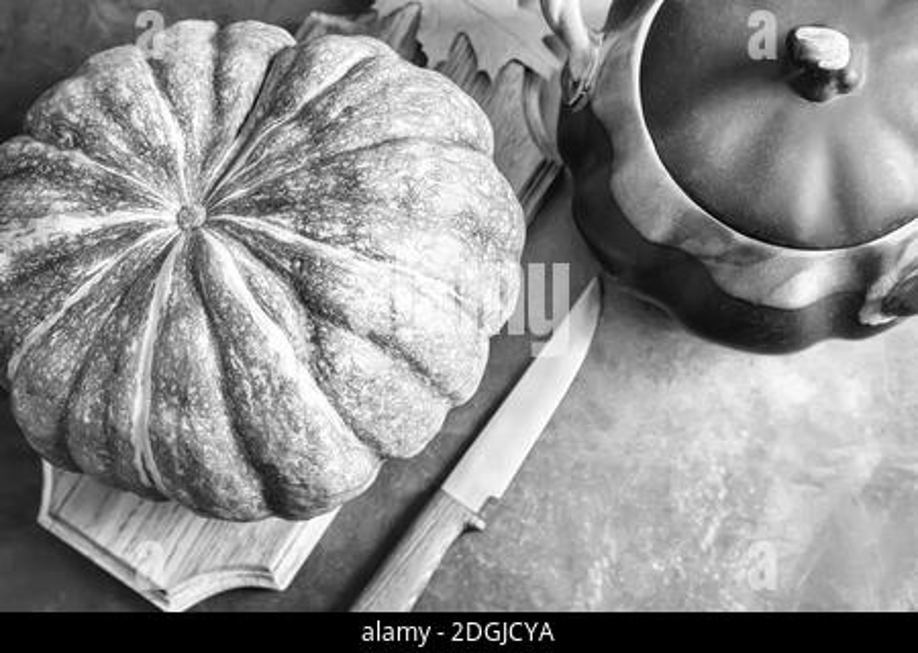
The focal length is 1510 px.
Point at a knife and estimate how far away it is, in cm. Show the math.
Location: (486, 464)
Opposite edges: (380, 611), (600, 284)
Size in pixels = √((600 − 380)² + (611 − 284)²) = 394 px
Real size ≈ 25.4 cm
Depth = focal length × real size ÷ size in pixels = 1510 × 25.4 ÷ 394 = 97.3 cm
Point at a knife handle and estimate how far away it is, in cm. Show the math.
Location: (417, 556)
Opposite edges: (370, 611), (462, 505)
Size in pixels = √((462 − 370)² + (611 − 505)²) = 140 px
Real size ≈ 9.1 cm
Depth = focal length × real size ÷ size in pixels = 1510 × 9.1 ÷ 140 = 98.2 cm
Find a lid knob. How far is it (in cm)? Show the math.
Location: (823, 64)
Opposite edges: (804, 27), (837, 96)
Size in pixels = √((837 − 804)² + (96 − 27)²) = 76 px
Real size ≈ 3.8 cm
Depth = focal length × real size ÷ size in pixels = 1510 × 3.8 ÷ 76 = 75.5 cm
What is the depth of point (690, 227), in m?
0.84
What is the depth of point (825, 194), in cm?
80.1
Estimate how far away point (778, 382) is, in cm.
102.7
